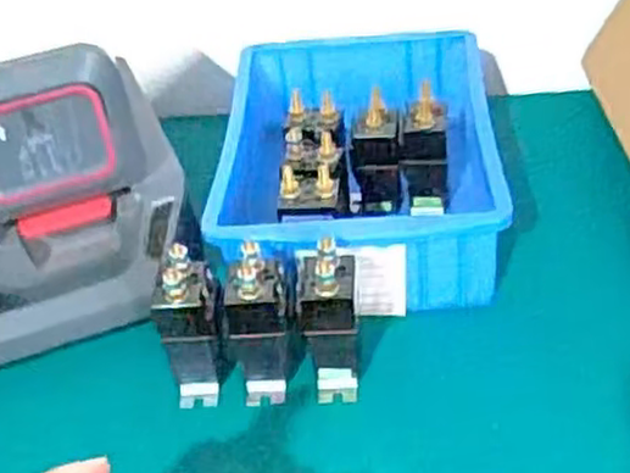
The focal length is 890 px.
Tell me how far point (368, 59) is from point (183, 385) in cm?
30.5

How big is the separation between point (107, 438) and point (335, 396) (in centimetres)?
13.0

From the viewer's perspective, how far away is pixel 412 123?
1.913ft

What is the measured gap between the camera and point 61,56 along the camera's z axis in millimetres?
510

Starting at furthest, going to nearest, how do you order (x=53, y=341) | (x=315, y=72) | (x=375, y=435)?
(x=315, y=72) → (x=53, y=341) → (x=375, y=435)

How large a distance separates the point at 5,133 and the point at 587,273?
0.353 metres

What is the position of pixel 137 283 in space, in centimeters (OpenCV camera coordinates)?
(-10.8, 2.9, 54.2)

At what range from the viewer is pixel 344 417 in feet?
1.604

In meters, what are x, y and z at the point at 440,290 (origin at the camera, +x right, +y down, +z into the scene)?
(0.076, 0.033, 0.535)

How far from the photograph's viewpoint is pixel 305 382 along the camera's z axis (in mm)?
507

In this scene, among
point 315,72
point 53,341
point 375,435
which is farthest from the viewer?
point 315,72

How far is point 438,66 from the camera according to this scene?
67.8 cm

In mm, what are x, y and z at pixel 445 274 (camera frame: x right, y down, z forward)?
(78, 23, 529)

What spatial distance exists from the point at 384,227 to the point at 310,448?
132mm

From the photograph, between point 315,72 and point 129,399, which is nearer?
point 129,399

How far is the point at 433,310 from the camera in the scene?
54.4 cm

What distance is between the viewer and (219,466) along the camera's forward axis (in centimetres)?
47.6

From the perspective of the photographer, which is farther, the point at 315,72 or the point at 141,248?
the point at 315,72

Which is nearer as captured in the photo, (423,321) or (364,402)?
(364,402)

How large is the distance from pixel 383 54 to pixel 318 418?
31.2 centimetres

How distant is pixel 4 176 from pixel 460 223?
260mm

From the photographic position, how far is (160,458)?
19.11 inches

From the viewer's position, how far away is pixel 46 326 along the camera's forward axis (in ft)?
1.753
